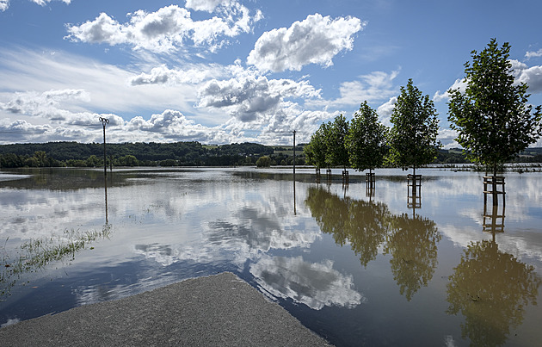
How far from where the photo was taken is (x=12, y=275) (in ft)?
26.4

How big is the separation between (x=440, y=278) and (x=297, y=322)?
13.6ft

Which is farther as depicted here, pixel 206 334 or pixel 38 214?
pixel 38 214

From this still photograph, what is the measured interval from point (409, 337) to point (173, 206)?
17508 mm

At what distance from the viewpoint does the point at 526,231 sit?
1248 centimetres

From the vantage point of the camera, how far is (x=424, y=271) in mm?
7945

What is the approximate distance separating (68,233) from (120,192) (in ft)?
61.8

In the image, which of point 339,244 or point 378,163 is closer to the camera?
point 339,244

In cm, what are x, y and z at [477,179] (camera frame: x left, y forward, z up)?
(-3173, 4794, -93)

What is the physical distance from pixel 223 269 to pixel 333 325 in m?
3.78

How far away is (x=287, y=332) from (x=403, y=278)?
12.5 ft

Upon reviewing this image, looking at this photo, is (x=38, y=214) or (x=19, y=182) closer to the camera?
(x=38, y=214)

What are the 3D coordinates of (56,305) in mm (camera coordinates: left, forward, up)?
(4291, 6223, -2631)

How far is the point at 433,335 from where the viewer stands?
4.98 meters

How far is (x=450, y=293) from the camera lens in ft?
21.6

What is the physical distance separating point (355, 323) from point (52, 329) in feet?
16.8

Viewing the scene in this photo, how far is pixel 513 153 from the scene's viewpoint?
60.0ft

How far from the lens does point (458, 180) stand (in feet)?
152

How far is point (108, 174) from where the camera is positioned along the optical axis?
245 feet

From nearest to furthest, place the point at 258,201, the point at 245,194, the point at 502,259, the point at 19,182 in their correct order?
1. the point at 502,259
2. the point at 258,201
3. the point at 245,194
4. the point at 19,182

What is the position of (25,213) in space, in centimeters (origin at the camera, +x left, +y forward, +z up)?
(1404, 1780, -226)

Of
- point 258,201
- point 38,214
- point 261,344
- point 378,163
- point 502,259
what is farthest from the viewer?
point 378,163

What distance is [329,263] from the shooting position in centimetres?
855
